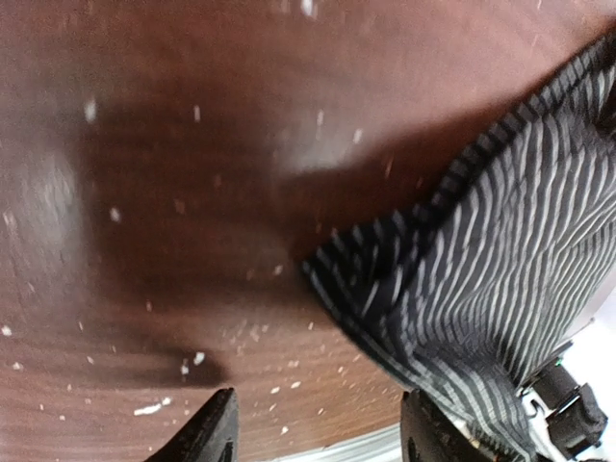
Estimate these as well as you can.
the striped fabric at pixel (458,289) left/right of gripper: right
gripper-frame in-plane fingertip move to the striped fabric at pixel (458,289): right by 4.2 centimeters, up by 3.4 centimeters
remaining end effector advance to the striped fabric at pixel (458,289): 1.6 centimeters
